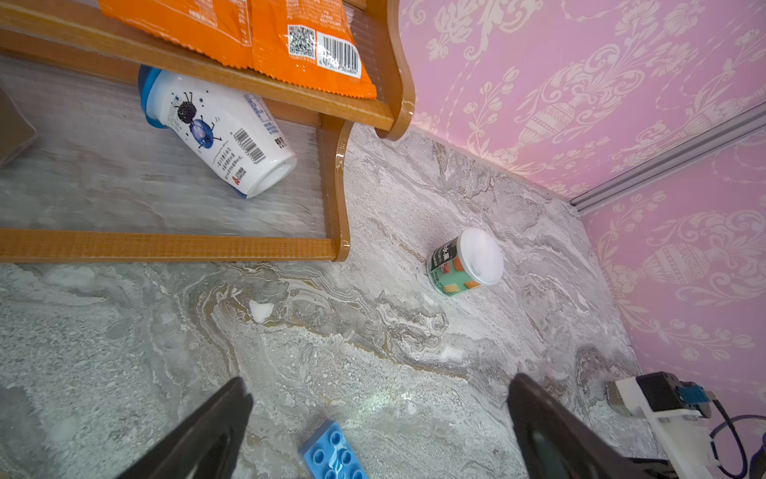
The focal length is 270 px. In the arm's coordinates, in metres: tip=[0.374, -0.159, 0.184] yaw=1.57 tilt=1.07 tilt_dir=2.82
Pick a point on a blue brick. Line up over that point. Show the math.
Blue brick: pixel (328, 454)
Where the gripper would land: (275, 393)
Offset right in the image ≈ 0.043 m
Offset up in the image ≈ -0.039 m
Image right, in the arm's axes = (cos(yaw), sin(yaw)) = (cos(1.57), sin(1.57)) = (0.001, 1.000)
Image up, in the arm's axes = (-sin(yaw), cos(yaw)) = (-1.000, 0.001)
Move = offset right × image right + offset up × image up = 0.043 × (0.001, 1.000) + (-0.039) × (-1.000, 0.001) = (0.039, 0.043) m
Goal = tip + move = (0.374, -0.159) + (0.039, 0.043) = (0.413, -0.116) m
Length of the move = √(0.039² + 0.043²) = 0.058 m
Lined up before moving (within 0.02 m)? 0.058 ≥ 0.02, so no
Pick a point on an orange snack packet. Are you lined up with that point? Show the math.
Orange snack packet: pixel (288, 38)
Where the gripper would land: (275, 393)
Offset right in the image ≈ -0.058 m, ignoring height (the point only appears right of the landing spot because of the viewpoint)
Offset up in the image ≈ 0.164 m
Image right, in the arm's axes = (cos(yaw), sin(yaw)) = (cos(1.57), sin(1.57)) = (0.001, 1.000)
Image up, in the arm's axes = (-sin(yaw), cos(yaw)) = (-1.000, 0.001)
Move = offset right × image right + offset up × image up = -0.058 × (0.001, 1.000) + 0.164 × (-1.000, 0.001) = (-0.164, -0.058) m
Goal = tip + move = (0.374, -0.159) + (-0.164, -0.058) = (0.210, -0.217) m
Length of the move = √((-0.164)² + (-0.058)²) = 0.174 m
Lined up (within 0.02 m)? 0.174 ≥ 0.02, so no
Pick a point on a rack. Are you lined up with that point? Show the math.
Rack: pixel (62, 34)
Where the gripper would land: (275, 393)
Offset right in the image ≈ -0.138 m
Offset up in the image ≈ 0.119 m
Image right, in the arm's axes = (cos(yaw), sin(yaw)) = (cos(1.57), sin(1.57)) = (0.001, 1.000)
Image up, in the arm's axes = (-sin(yaw), cos(yaw)) = (-1.000, 0.001)
Move = offset right × image right + offset up × image up = -0.138 × (0.001, 1.000) + 0.119 × (-1.000, 0.001) = (-0.119, -0.138) m
Goal = tip + move = (0.374, -0.159) + (-0.119, -0.138) = (0.255, -0.297) m
Length of the move = √((-0.119)² + (-0.138)²) = 0.182 m
Lined up (within 0.02 m)? 0.182 ≥ 0.02, so no
